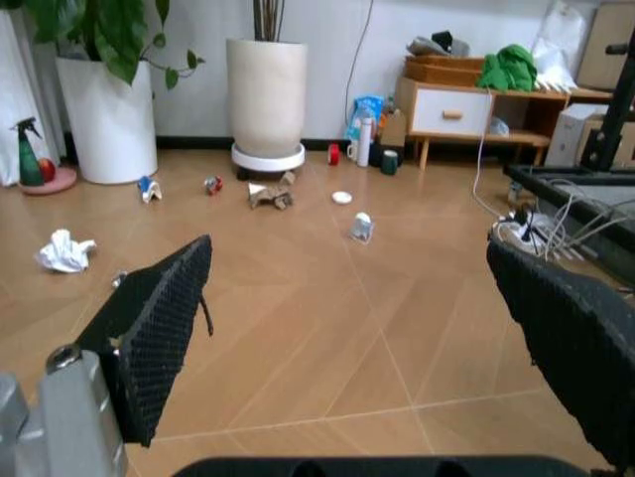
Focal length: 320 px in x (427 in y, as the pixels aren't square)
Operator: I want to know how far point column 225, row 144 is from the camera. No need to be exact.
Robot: 7 ft
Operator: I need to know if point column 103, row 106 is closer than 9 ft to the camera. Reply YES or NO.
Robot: YES
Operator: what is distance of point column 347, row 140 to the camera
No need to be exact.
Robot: 7 ft
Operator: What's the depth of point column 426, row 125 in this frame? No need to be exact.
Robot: 6 ft
